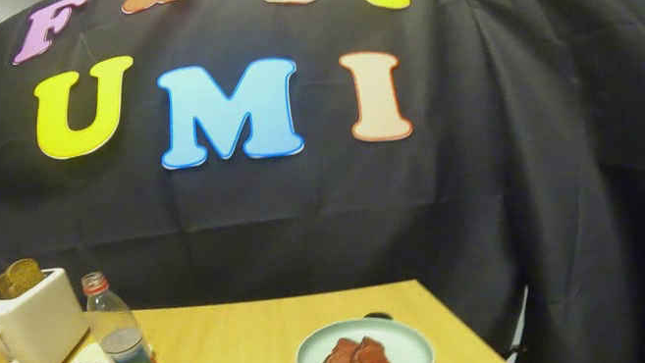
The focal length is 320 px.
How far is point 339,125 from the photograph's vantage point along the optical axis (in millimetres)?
764

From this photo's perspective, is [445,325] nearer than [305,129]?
Yes

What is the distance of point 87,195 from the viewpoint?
0.659 metres

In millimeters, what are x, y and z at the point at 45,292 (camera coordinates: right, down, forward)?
(-500, 189, 369)

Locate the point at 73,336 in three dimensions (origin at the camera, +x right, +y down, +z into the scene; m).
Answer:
(-0.491, 0.307, 0.399)

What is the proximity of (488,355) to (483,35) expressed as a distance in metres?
0.925

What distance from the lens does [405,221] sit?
2.527 feet

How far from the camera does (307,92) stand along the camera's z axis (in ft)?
2.493

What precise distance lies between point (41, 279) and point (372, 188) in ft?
2.518

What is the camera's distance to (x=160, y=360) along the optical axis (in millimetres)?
389

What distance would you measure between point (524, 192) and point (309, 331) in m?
0.584

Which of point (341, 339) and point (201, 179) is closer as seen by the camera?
point (341, 339)

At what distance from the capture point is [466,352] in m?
0.361

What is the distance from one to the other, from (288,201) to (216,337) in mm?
381

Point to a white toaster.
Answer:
(32, 326)

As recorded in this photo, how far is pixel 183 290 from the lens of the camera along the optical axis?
0.686m

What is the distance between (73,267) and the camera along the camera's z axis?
2.084ft

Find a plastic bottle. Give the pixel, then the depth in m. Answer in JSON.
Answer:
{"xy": [123, 342], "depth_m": 0.264}

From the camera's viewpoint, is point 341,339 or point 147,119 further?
point 147,119
